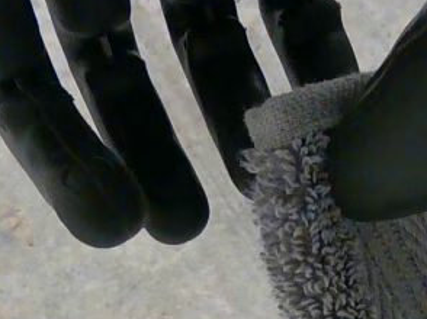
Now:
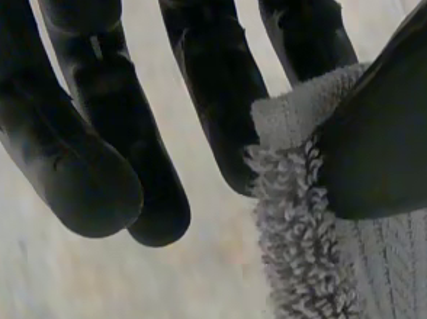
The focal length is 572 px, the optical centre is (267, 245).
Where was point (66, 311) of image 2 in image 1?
out of view
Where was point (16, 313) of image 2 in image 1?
out of view
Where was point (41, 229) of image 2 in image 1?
out of view
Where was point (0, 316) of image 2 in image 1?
out of view
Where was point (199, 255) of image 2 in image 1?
out of view
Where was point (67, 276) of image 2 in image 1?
out of view
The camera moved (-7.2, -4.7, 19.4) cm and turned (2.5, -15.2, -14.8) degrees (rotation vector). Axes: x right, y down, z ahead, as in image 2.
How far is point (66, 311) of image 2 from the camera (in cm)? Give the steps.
In image 1: out of view, so can't triangulate
Estimated depth ~ 55.2 cm
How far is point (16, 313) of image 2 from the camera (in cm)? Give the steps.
In image 1: out of view, so can't triangulate
Estimated depth ~ 55.1 cm
